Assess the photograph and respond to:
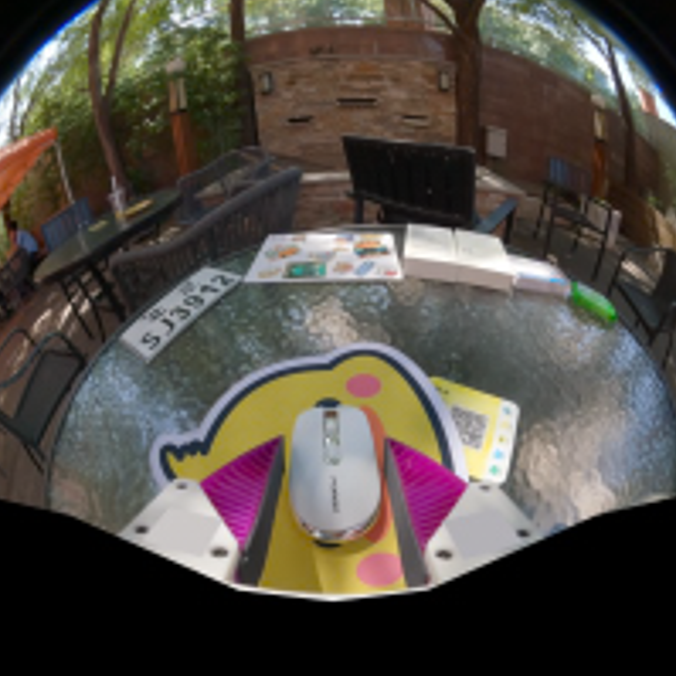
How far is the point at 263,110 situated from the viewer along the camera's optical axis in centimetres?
288.8

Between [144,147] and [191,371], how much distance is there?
167.21 inches

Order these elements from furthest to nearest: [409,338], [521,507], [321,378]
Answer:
[409,338] > [321,378] > [521,507]

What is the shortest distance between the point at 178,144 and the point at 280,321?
10.934ft

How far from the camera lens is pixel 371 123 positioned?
3030mm

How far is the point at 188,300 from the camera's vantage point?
355 millimetres

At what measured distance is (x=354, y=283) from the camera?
36.6 cm

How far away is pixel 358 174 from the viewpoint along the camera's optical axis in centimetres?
94.1

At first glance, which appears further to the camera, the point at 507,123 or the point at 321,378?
the point at 507,123

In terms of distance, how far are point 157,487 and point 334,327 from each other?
22.7cm

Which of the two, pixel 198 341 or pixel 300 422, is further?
pixel 198 341

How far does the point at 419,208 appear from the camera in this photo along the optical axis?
2.822ft

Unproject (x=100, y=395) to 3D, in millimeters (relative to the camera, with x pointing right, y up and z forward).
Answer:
(-260, -65, 241)

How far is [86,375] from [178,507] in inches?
12.21

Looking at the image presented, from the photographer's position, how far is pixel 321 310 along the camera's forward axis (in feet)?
1.07

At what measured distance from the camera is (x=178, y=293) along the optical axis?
0.37 m

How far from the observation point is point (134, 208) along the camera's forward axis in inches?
35.10

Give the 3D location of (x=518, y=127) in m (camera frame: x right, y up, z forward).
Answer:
(2.684, 3.081, 2.864)

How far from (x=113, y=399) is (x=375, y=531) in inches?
10.88

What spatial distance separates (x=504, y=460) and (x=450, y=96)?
4217mm

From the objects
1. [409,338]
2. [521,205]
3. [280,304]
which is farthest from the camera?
[521,205]

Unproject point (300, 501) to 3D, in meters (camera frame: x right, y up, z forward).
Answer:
(-0.022, -0.096, 0.155)

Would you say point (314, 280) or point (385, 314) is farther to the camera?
point (314, 280)
